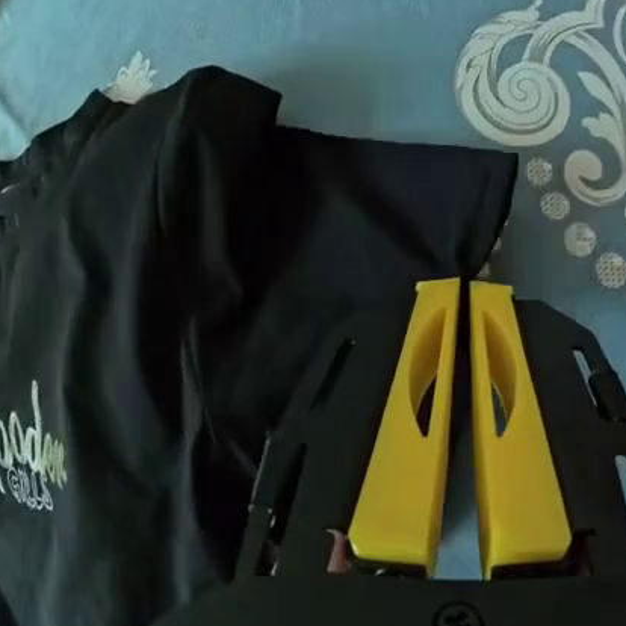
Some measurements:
How far does the point at <313, 5> lie from the point of view of this shot?
Around 27.3 centimetres.

What's the camera's distance to the point at <309, 85>?
26.6 centimetres.

Is the camera more than 10 centimetres away from the point at <590, 209>? Write 1 for yes and 0 for no.
1

the point at <324, 83> vs the point at <377, 611>, which is further away
The point at <324, 83>, I'd say.

How far is the point at <412, 96> from me, looking through this camera?
I'd say 23.8 centimetres.

